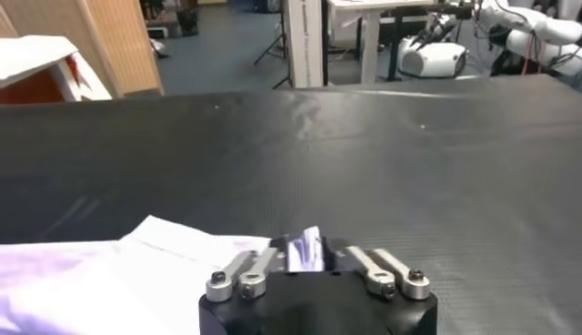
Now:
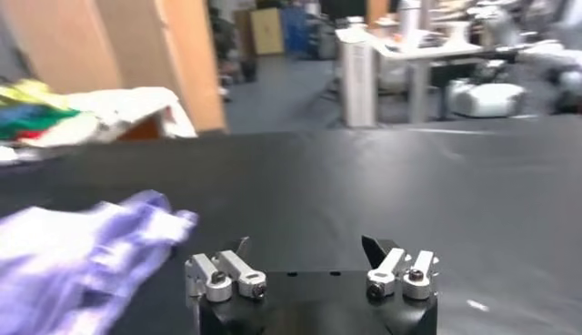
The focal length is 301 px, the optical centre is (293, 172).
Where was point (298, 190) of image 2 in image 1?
[152, 198]
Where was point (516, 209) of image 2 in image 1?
[365, 217]
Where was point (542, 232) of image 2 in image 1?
[382, 241]
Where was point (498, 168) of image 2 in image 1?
[358, 172]
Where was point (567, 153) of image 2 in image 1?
[416, 157]
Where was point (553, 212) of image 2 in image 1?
[394, 219]
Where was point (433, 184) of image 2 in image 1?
[296, 190]
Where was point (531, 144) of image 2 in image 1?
[390, 147]
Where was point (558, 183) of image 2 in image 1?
[404, 188]
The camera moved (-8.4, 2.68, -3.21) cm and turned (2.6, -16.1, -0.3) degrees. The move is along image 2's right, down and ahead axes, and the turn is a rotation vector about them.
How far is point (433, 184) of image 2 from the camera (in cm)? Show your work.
Match in image 1: (296, 190)
Lens distortion: small
Corrected for the turn = (296, 190) rotated by (-2.6, 16.1, 0.3) degrees = (383, 205)
Shift in x = 383 - 433 = -50 px
Pixels from centre = 383 - 293 = 90 px
Depth = (focal length * move right - pixels from centre * move ahead) / shift = (301 * (-8.4) - 90 * (-3.21)) / (-50) = (-2528.4 - (-288.9)) / (-50) = -2239.5 / (-50) = 44.8 cm
